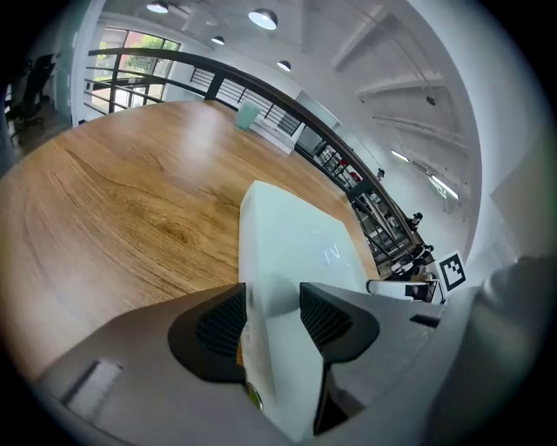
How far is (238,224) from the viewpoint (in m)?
0.20

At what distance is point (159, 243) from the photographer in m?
0.12

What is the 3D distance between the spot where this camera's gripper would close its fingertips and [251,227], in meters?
0.06

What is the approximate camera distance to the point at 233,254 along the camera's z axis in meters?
0.17

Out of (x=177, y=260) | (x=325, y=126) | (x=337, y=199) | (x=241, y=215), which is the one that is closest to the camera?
(x=177, y=260)

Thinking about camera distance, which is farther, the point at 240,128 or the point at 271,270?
the point at 240,128

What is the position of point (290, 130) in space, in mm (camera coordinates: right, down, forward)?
(616, -4431, 5639)

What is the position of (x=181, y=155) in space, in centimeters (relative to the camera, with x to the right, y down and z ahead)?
(-18.8, -12.8, 20.6)

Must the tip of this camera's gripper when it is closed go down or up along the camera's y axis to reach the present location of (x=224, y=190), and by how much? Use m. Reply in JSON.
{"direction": "up", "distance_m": 0.109}

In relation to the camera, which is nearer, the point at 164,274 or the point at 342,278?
the point at 164,274

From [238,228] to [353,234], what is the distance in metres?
0.49

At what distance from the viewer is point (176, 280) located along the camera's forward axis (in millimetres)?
109

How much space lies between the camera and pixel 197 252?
14.1 cm

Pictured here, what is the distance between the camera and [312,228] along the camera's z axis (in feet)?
0.55

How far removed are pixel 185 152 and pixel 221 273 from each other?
9.69 inches

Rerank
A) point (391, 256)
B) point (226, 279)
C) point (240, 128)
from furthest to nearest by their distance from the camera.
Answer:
point (391, 256)
point (240, 128)
point (226, 279)

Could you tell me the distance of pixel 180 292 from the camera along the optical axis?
106 mm

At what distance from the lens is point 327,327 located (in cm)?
6.1

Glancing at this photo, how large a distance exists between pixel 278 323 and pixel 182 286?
0.10 m

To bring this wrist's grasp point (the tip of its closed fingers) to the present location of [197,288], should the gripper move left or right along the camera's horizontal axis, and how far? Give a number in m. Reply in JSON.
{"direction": "left", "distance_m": 0.094}

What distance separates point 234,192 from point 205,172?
0.220 feet

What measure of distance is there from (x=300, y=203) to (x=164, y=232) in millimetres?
183

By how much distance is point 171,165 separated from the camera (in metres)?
0.18

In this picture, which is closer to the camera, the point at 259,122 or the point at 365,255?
the point at 365,255

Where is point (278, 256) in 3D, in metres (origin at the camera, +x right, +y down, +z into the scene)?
(0.000, 0.034, 0.121)

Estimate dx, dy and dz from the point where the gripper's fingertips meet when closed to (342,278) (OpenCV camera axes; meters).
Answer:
(0.076, 0.021, 0.042)

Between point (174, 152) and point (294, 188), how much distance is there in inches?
12.94
